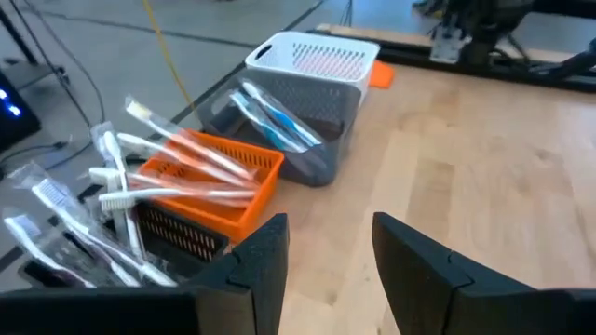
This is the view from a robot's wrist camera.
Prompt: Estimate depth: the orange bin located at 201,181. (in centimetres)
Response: 35.7

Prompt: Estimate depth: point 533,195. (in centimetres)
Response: 37.9

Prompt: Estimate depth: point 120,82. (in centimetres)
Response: 243.9

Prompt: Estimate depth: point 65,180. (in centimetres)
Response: 163.7

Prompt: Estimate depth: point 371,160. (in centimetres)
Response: 43.6

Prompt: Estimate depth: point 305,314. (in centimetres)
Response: 28.6

